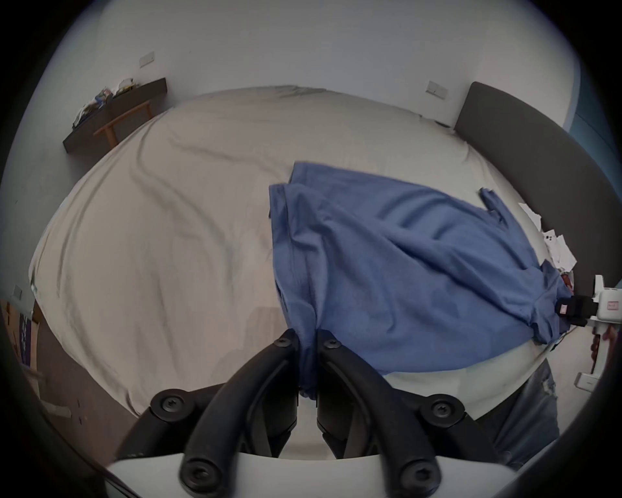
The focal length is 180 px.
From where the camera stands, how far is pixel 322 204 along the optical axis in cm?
19.7

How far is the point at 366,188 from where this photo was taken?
0.250 meters

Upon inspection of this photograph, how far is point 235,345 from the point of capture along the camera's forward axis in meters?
0.130

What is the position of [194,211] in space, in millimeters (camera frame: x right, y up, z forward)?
(-152, 51, 206)

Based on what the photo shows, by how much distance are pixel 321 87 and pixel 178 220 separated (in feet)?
4.216

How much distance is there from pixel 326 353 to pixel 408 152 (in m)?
0.510

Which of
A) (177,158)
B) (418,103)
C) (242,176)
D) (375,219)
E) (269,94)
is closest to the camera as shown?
(375,219)

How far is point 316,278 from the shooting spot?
141mm

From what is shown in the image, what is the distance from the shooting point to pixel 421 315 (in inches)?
5.37

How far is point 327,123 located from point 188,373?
58.6 cm

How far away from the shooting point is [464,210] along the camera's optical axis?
269 millimetres

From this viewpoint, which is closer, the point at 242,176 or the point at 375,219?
the point at 375,219

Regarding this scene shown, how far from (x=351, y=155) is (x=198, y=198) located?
0.280 meters

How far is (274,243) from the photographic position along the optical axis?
17.8cm

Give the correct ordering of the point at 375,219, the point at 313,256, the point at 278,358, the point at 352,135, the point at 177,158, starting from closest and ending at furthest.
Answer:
the point at 278,358 < the point at 313,256 < the point at 375,219 < the point at 177,158 < the point at 352,135

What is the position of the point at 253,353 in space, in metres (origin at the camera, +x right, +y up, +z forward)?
(-0.047, -0.083, 0.128)

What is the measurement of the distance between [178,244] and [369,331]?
21.3cm

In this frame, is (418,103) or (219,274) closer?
(219,274)

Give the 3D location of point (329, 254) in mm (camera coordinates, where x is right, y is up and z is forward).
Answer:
(16, -4, 166)

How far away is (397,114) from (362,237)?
0.999 metres

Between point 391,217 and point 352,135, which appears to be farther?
point 352,135

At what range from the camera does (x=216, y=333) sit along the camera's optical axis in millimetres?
133

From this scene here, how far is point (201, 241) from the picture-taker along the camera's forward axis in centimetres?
18.2
